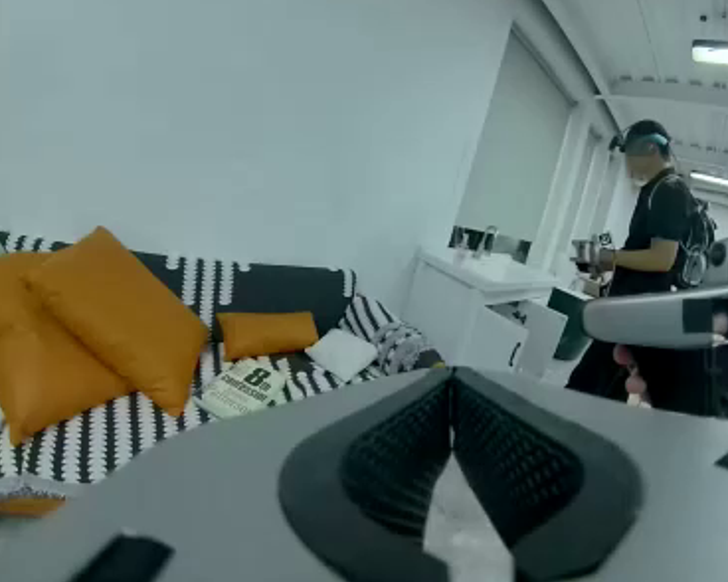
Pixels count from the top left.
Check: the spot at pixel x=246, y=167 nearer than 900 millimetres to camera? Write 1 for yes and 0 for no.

0

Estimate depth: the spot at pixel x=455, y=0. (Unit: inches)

43.4 inches

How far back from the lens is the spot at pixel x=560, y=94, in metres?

2.074 metres

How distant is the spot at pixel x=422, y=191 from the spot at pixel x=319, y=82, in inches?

30.6 inches

